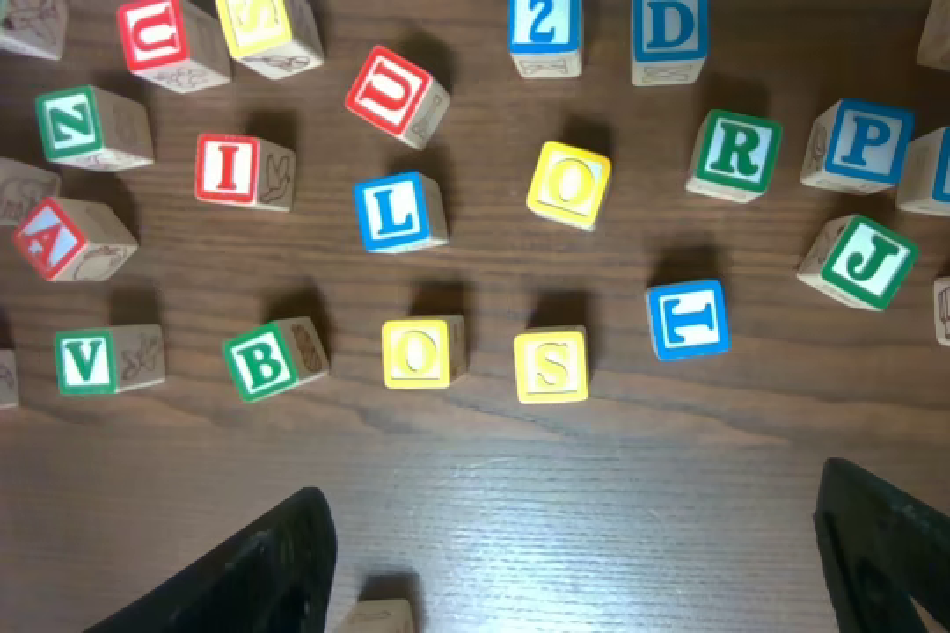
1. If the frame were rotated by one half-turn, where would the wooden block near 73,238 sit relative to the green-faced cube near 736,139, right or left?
Right
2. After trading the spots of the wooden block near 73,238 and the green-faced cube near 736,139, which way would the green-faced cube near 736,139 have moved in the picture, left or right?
Left
